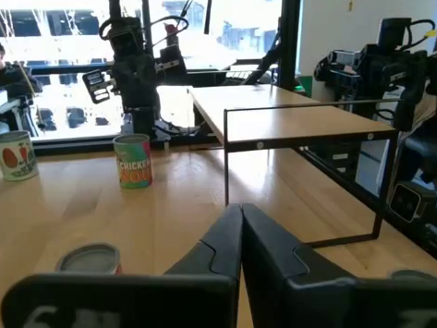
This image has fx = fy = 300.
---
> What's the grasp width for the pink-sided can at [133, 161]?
Approx. 6.0 cm.
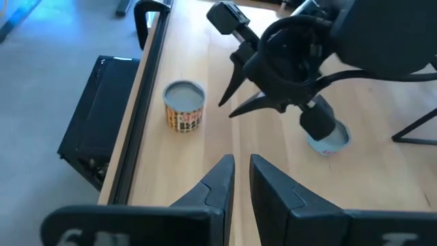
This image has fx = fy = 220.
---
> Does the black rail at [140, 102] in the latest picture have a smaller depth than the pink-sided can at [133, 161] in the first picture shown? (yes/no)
Yes.
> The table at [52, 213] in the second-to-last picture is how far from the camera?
Approx. 46.7 cm.
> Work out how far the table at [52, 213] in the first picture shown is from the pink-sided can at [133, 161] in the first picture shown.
Approx. 15.2 cm.
